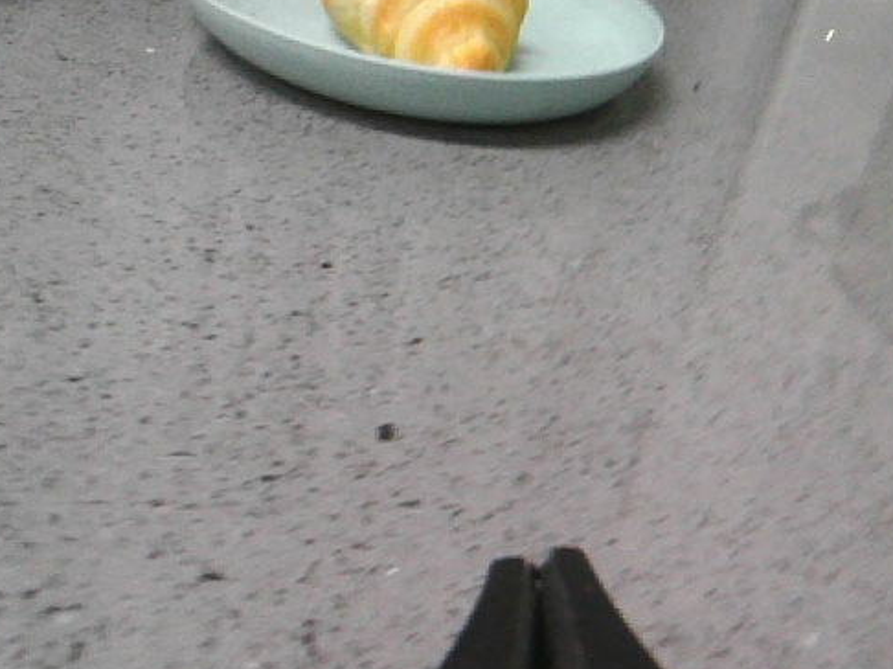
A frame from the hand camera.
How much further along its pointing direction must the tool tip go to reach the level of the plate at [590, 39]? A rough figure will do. approx. 35 centimetres
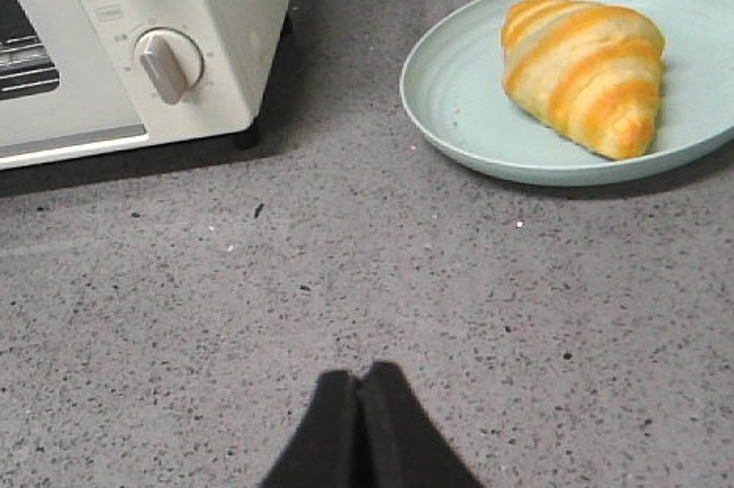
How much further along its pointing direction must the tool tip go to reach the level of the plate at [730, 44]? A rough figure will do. approx. 33 centimetres
